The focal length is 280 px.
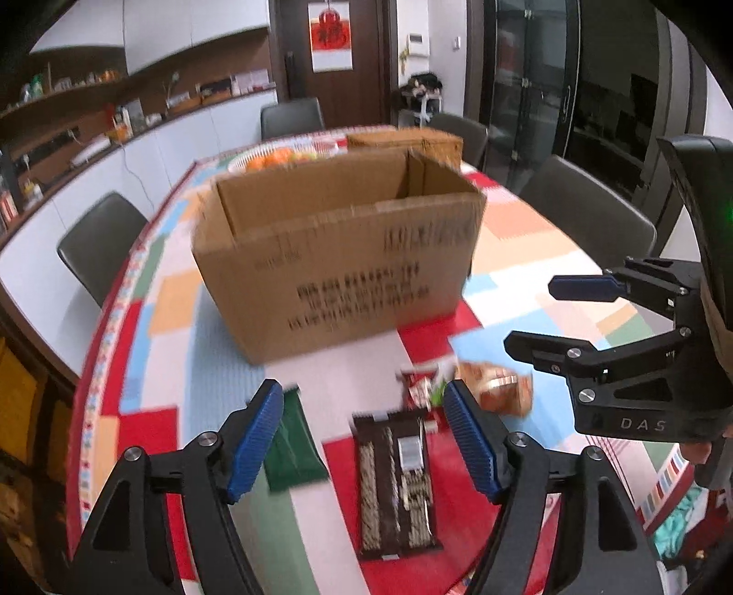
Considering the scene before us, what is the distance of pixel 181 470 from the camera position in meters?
0.062

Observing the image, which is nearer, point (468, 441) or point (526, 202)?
point (468, 441)

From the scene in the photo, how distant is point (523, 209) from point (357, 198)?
1.289 feet

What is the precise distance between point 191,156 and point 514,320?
2.109 m

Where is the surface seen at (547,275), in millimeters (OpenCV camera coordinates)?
(279, -54, 359)

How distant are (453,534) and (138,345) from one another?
42.3 centimetres

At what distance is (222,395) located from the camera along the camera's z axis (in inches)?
10.00

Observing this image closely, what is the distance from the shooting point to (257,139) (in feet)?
5.160

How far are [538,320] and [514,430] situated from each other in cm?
15.3

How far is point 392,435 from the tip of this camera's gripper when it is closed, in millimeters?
102

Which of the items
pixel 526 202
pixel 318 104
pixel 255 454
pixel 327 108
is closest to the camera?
pixel 255 454

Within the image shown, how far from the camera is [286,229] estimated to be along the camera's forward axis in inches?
6.80

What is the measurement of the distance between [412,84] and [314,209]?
2206mm

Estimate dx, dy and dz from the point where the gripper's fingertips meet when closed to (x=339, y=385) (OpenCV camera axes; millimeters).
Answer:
(-22, 36, 132)

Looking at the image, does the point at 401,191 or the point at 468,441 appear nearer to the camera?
the point at 468,441

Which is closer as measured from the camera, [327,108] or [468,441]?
[468,441]

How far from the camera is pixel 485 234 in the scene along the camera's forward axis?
16.88 inches

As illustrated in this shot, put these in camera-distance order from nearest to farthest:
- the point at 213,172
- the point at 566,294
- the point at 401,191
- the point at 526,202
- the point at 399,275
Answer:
the point at 566,294
the point at 399,275
the point at 401,191
the point at 526,202
the point at 213,172

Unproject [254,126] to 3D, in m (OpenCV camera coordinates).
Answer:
(-0.737, -1.253, 1.498)

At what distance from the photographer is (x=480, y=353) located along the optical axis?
278mm

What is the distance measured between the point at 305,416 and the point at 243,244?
15.9 centimetres

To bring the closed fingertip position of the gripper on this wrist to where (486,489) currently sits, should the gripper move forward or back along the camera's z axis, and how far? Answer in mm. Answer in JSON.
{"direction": "back", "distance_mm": 67}

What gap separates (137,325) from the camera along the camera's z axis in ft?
1.046

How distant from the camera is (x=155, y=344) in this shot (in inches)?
11.70

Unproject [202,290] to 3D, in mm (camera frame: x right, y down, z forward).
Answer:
(-234, -30, 362)

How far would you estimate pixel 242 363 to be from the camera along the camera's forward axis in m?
0.280

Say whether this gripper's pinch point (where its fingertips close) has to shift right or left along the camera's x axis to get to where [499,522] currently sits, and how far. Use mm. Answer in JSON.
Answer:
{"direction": "right", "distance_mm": 32}
